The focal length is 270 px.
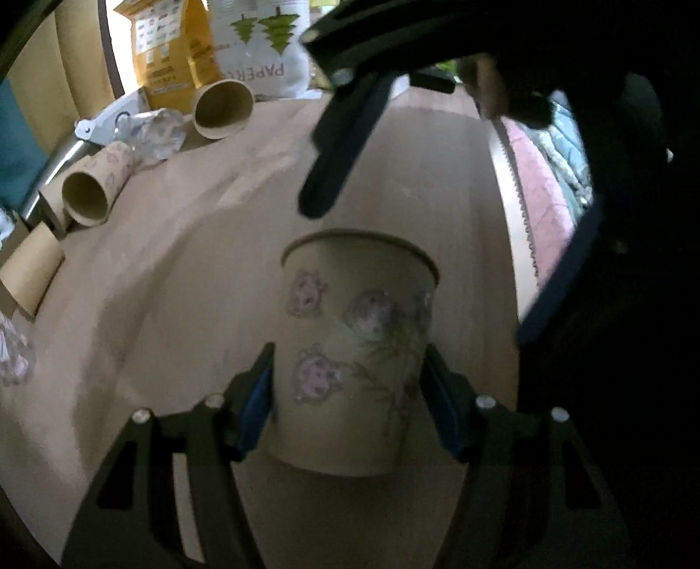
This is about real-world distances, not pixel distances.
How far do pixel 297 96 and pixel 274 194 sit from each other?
220mm

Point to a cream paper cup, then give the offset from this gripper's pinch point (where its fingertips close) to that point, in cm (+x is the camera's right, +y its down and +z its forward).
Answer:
[357,346], offset (0.3, -1.5, -4.6)

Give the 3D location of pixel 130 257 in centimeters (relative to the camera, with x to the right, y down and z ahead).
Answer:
(-18.1, -2.4, 16.8)

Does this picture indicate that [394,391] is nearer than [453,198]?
Yes

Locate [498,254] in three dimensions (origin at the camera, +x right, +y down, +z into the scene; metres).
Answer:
(0.118, -0.024, 0.185)

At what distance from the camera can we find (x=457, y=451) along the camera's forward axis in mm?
63

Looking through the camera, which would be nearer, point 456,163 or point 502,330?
point 502,330

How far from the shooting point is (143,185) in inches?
8.50

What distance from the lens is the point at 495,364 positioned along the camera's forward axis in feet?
0.46

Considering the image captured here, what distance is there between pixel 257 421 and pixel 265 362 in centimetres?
2.5

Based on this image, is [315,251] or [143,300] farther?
[143,300]

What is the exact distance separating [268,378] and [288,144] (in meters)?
0.24

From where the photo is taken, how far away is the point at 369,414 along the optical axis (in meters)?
0.08

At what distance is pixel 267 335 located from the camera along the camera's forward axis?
0.479ft

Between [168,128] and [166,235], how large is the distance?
0.15 meters

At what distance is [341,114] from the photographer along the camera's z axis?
77 millimetres

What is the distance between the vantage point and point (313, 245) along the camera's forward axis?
0.322 ft

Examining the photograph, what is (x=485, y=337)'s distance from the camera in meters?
0.15
